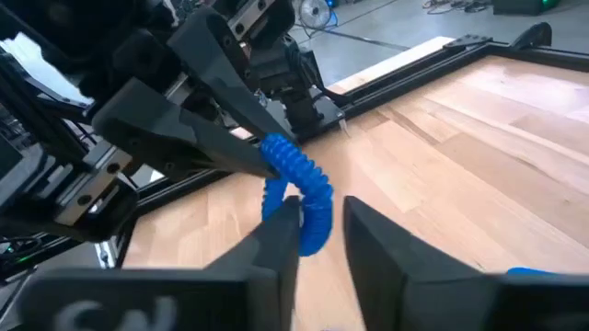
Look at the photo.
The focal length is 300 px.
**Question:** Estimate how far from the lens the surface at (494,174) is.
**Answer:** 31.9 cm.

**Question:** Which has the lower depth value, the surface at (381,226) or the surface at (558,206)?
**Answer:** The surface at (381,226).

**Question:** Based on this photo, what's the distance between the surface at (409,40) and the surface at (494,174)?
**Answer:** 302.5 cm.

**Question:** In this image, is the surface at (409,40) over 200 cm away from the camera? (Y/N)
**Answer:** Y.

